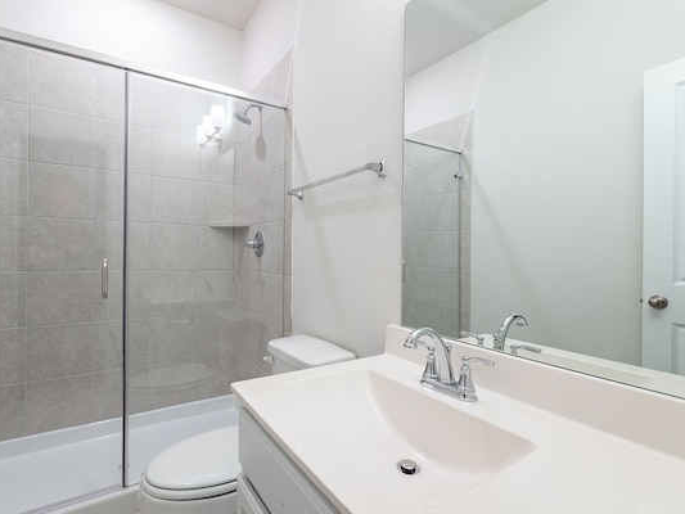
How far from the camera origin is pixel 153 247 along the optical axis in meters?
1.82

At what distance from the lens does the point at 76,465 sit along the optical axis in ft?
5.25

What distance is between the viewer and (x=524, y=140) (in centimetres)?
86

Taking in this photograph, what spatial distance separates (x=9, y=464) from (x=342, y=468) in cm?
201

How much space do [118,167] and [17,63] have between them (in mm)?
640

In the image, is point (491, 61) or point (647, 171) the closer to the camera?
point (647, 171)

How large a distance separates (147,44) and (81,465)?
93.4 inches

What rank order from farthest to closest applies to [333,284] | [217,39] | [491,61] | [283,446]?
[217,39] > [333,284] > [491,61] > [283,446]

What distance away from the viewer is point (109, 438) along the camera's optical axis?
1.82 m

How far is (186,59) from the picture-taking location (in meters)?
2.25

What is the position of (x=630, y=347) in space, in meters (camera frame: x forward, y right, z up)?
(0.69, 0.54, -0.17)

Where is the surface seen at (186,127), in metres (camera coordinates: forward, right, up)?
(1.87, -0.85, 0.71)

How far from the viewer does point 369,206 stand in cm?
127

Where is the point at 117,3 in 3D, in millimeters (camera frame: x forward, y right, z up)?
(2009, -1341, 1510)

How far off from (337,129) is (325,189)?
25 centimetres

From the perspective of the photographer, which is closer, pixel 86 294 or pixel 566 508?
pixel 566 508

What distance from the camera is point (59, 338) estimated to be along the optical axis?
5.92ft

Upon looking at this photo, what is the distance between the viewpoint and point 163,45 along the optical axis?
216 centimetres

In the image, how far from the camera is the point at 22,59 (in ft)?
5.40

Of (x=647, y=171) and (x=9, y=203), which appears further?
(x=9, y=203)

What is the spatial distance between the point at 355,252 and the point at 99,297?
1527 millimetres

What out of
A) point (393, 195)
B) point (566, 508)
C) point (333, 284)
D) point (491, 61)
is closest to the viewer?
point (566, 508)

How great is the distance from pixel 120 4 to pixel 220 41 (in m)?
0.60
